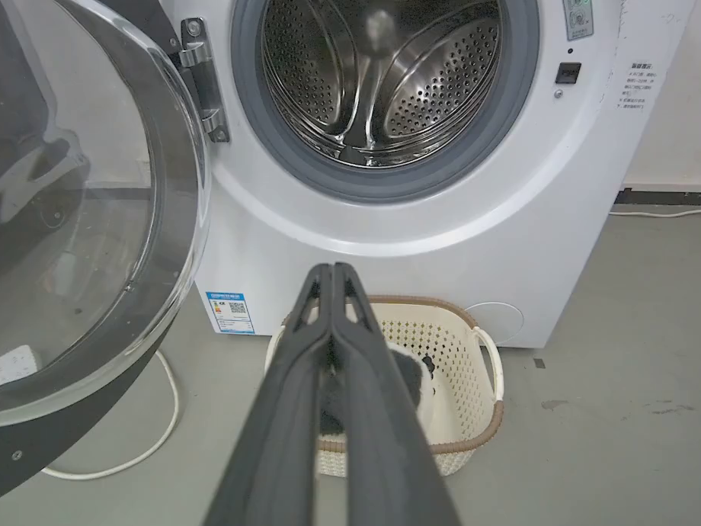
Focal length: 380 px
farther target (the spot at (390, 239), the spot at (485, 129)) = spot at (390, 239)
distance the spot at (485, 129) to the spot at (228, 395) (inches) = 22.7
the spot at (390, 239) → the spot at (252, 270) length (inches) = 8.9
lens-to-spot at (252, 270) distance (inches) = 23.5
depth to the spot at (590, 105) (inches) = 16.0
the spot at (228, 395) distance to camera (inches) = 25.4
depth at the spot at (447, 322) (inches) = 23.3
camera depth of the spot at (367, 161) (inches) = 20.4
